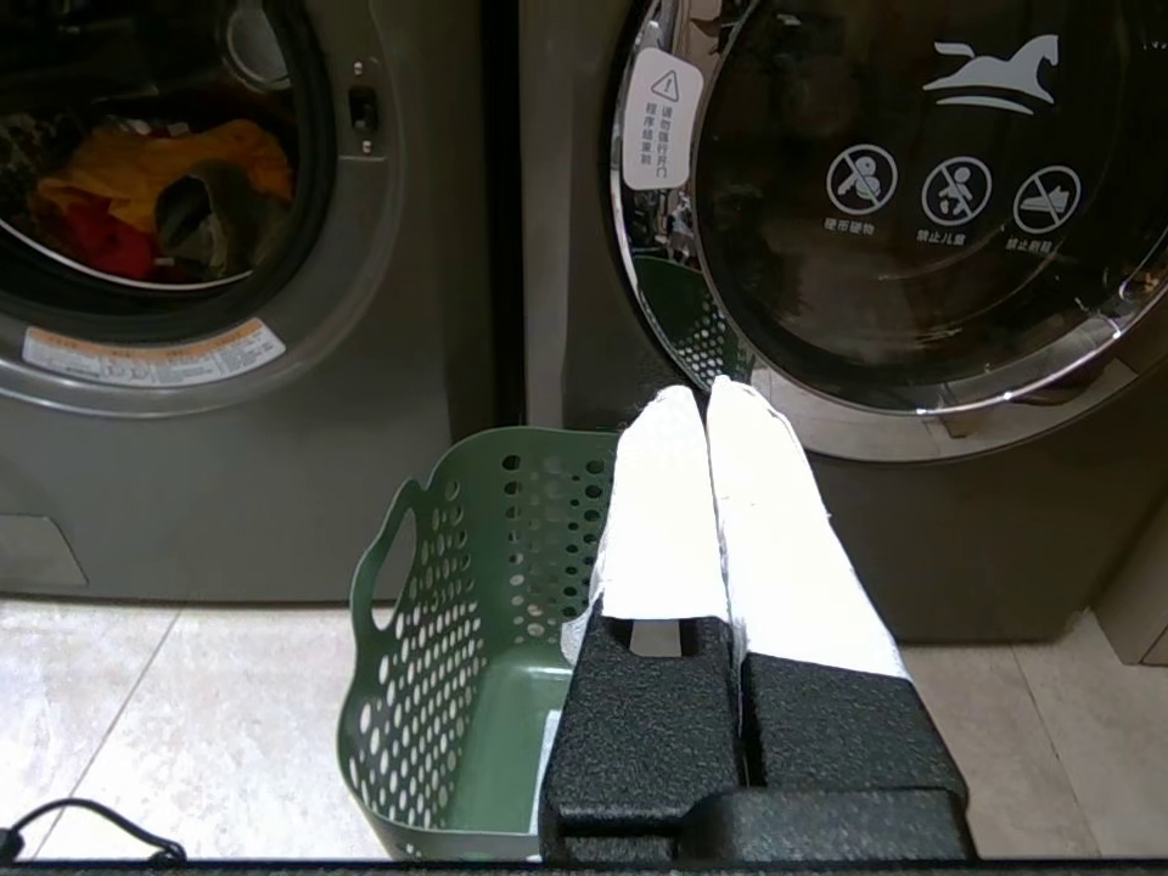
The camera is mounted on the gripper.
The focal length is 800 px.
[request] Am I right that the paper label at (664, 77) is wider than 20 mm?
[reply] Yes.
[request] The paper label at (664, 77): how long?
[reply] Roughly 93 mm.
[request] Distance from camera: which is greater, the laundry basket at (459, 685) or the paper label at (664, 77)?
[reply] The laundry basket.
